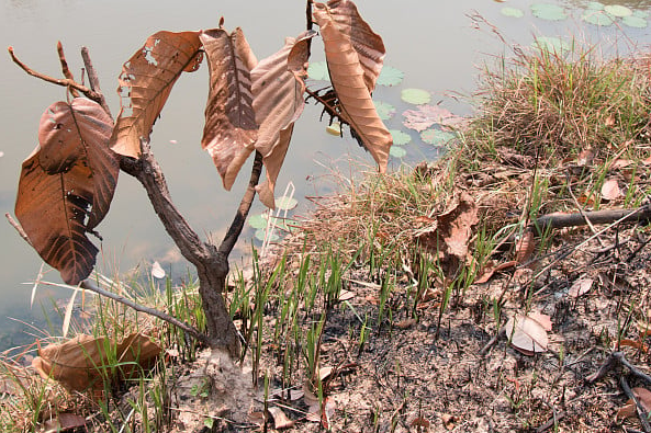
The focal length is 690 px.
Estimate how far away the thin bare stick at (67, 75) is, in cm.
111.6
